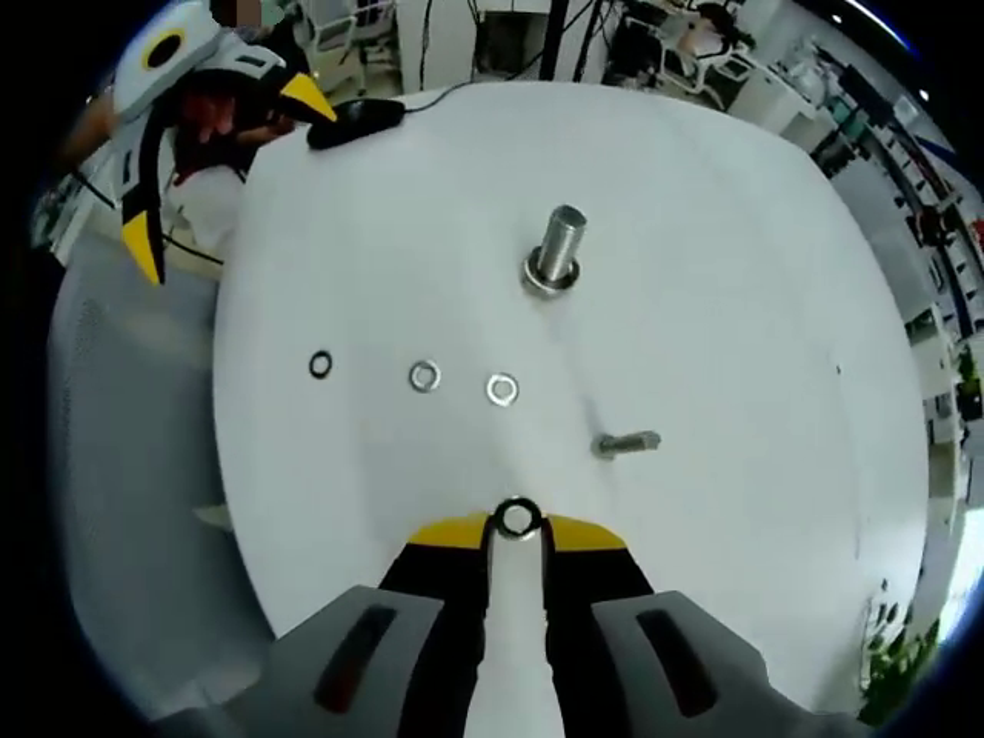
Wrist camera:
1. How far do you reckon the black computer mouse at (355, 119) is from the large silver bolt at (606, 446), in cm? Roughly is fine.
Just about 38 cm.
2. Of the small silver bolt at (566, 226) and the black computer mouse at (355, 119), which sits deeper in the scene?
The more distant is the black computer mouse.
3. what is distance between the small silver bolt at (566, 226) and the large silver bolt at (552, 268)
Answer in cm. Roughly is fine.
About 4 cm apart.
